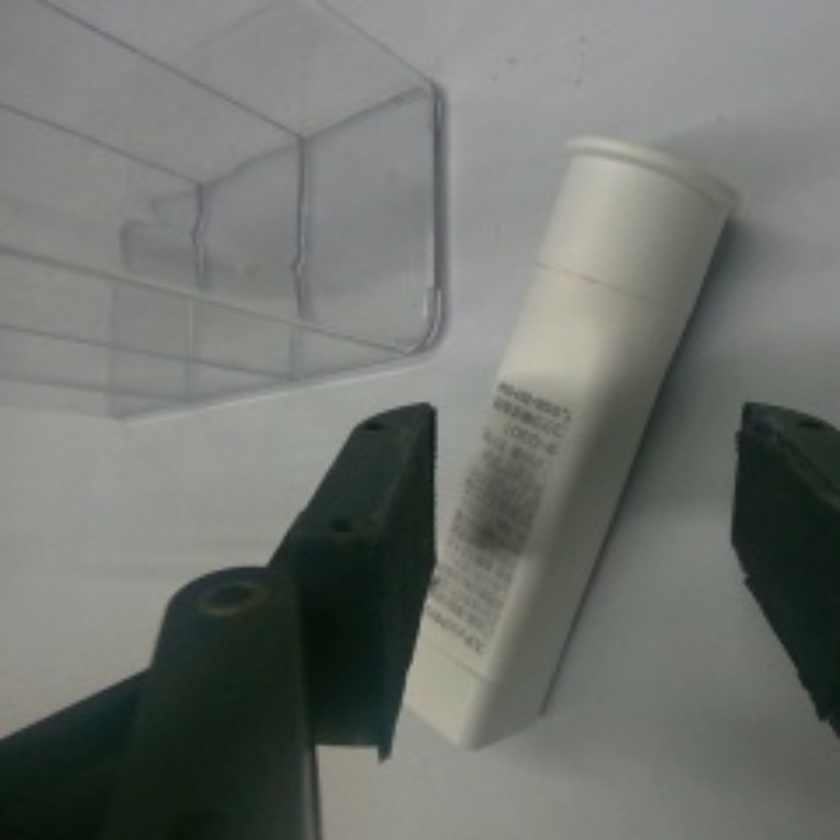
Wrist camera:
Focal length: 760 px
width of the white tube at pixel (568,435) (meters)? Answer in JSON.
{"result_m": 0.024}
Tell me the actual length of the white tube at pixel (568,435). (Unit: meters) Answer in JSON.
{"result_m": 0.092}
